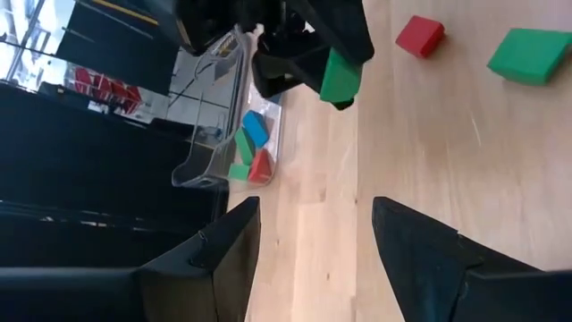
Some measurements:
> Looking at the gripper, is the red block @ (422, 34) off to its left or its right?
Right.
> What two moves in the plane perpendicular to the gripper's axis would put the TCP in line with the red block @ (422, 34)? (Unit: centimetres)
11.4 cm right / 7.8 cm up.
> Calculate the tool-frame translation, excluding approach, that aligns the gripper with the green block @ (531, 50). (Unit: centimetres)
15.4 cm right / 6.2 cm up.
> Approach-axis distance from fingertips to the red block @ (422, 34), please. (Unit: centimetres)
Approx. 19.8 cm.
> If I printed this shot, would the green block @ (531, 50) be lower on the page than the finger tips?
No.
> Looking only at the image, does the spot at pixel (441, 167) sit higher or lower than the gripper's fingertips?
Higher.
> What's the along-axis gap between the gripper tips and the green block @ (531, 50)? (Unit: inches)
Approx. 4.4 in.
